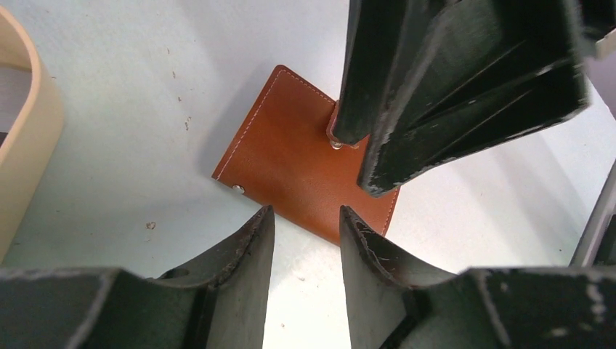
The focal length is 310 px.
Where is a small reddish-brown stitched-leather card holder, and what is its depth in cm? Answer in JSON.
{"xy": [283, 165], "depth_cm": 17.0}
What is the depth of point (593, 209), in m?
0.340
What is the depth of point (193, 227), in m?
0.162
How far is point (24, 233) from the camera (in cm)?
13.3
